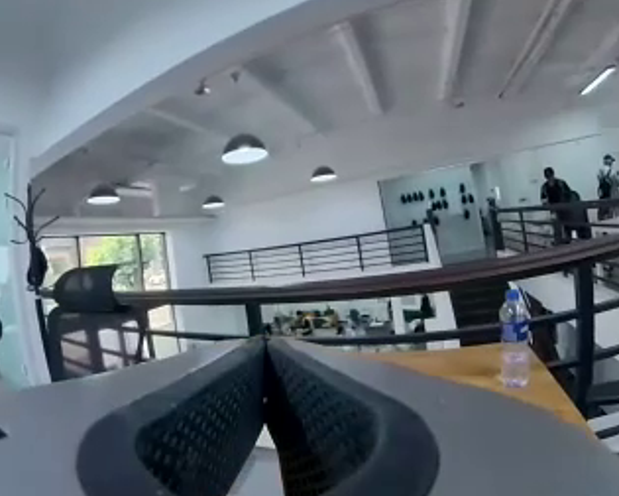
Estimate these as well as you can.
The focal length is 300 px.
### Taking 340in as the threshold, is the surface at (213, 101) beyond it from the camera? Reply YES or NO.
NO

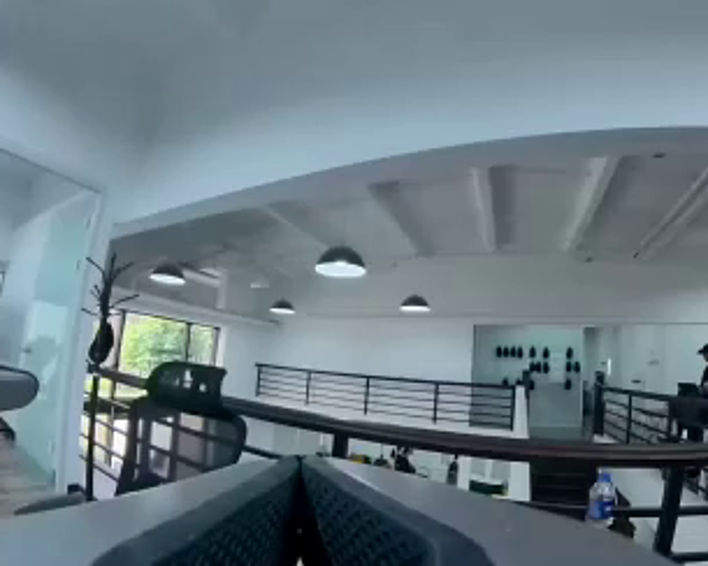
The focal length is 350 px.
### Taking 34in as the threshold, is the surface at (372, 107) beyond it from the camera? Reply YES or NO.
YES

